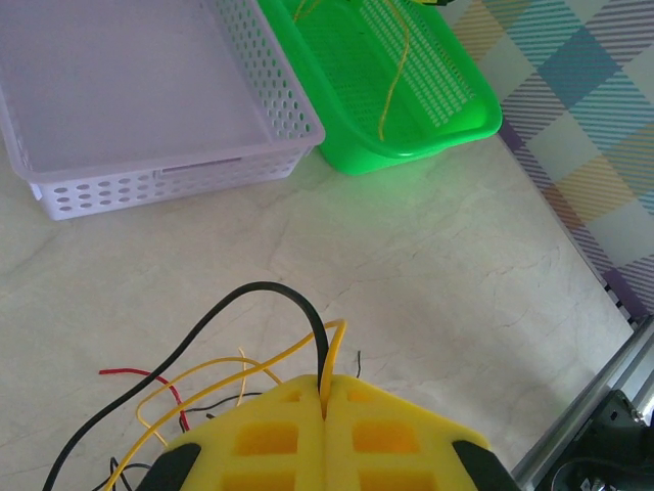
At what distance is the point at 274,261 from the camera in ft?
1.327

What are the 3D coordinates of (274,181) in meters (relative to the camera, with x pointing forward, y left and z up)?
(0.447, 0.052, 0.072)

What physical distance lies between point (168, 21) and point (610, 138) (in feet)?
2.167

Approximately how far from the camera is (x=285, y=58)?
0.417m

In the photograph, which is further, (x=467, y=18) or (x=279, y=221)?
(x=467, y=18)

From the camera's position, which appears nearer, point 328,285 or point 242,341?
point 242,341

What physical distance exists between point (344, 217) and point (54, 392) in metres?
0.315

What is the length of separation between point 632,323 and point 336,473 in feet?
2.490

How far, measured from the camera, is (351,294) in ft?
1.390

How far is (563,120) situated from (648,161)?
13.8 cm

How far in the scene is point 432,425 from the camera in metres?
0.068

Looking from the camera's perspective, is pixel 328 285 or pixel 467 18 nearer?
pixel 328 285

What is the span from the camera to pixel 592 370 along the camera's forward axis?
1.714ft

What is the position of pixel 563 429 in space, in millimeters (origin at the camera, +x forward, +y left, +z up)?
(459, -280, -211)

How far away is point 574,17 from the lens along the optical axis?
0.608m

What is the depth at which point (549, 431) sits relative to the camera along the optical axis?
1.478 ft

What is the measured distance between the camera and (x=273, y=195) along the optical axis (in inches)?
17.24
